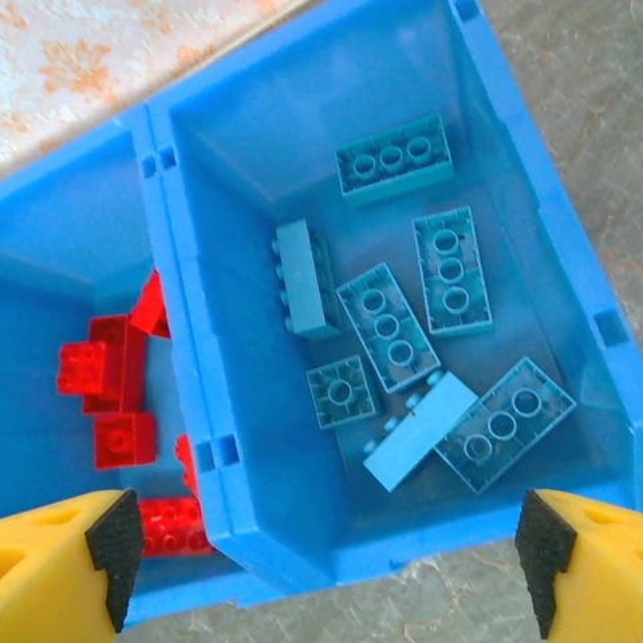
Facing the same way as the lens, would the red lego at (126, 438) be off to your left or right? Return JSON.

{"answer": "left"}

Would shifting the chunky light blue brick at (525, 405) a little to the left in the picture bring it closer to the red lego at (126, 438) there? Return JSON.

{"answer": "yes"}

